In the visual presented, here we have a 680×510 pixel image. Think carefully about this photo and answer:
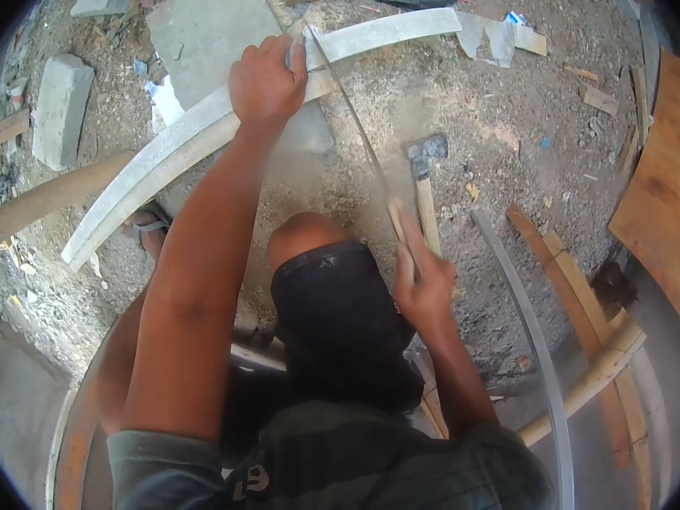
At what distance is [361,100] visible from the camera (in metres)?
0.43

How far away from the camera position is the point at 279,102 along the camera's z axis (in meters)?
0.27

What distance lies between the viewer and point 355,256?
13.24 inches

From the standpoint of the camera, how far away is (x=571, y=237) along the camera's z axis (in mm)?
662

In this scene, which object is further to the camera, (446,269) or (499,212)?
(499,212)

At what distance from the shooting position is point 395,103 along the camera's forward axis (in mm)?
434

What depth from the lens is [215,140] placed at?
13.01 inches

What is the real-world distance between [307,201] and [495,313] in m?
0.76

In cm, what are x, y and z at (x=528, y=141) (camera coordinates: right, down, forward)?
(48.8, -29.8, 50.1)

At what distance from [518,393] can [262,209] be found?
1.64 metres

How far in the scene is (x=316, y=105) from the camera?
36.9cm

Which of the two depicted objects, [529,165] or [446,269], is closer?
[446,269]

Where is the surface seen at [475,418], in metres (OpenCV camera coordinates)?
(0.205, 0.248, 0.302)

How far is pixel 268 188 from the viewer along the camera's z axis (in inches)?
20.39

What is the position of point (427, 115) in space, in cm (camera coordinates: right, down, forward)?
(17.4, -28.0, 44.9)

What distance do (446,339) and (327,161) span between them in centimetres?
38.2

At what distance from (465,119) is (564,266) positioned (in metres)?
0.38

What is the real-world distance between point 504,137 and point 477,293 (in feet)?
1.58

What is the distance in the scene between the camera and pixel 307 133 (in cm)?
39.6

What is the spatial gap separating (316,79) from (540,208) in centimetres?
70.9
